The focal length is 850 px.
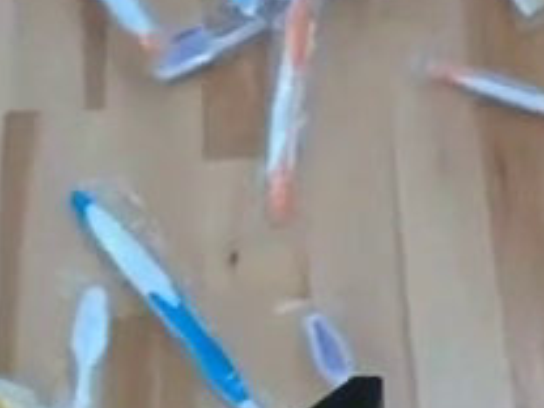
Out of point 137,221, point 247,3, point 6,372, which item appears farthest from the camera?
point 247,3

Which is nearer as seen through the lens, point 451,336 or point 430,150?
point 451,336

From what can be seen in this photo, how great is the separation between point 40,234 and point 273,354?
0.374 ft

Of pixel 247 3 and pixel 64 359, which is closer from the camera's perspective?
pixel 64 359

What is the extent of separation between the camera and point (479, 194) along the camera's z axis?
1.322 feet

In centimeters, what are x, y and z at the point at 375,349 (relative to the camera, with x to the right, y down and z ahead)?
(4.6, 6.4, 37.2)

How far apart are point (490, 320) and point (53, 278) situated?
0.632 feet

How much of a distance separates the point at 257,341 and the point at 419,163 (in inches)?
4.59

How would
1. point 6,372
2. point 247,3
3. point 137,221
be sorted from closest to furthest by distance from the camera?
point 6,372 < point 137,221 < point 247,3

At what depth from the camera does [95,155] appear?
0.409m

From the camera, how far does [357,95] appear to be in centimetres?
42.3

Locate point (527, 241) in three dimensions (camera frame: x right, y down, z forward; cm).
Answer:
(12.2, 1.8, 39.4)

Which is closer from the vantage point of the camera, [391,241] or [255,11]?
[391,241]

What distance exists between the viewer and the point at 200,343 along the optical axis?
1.204ft

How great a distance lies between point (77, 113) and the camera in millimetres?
417

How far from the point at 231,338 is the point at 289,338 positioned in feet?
0.081

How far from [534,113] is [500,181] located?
4.4cm

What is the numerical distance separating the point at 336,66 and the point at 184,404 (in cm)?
18.0

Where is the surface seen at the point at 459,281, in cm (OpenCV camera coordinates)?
(8.7, 3.6, 38.6)

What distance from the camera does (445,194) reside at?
1.321 ft

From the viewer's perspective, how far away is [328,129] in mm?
416

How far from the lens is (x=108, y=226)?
0.389 m

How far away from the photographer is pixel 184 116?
0.418 m
